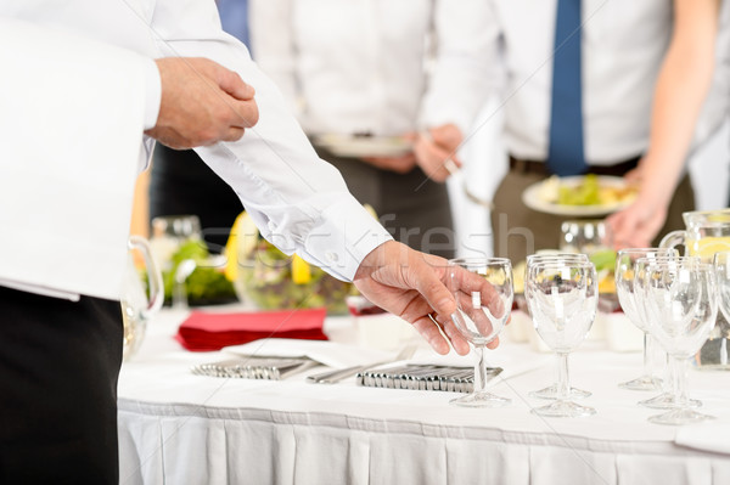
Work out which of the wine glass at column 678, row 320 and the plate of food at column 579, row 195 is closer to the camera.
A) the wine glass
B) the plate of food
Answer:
A
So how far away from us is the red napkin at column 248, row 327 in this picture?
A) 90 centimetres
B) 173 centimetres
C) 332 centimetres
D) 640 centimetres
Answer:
B
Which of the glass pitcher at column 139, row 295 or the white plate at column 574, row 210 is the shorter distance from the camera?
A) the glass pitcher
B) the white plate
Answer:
A
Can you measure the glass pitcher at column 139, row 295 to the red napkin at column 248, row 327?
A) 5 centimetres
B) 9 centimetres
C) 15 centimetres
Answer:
C
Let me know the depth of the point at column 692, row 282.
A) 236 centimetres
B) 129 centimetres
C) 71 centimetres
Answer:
B
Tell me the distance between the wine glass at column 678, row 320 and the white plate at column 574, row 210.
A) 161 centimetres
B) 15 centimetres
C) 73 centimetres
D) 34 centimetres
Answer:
A
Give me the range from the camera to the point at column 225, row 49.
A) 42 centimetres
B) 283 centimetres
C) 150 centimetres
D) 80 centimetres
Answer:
C
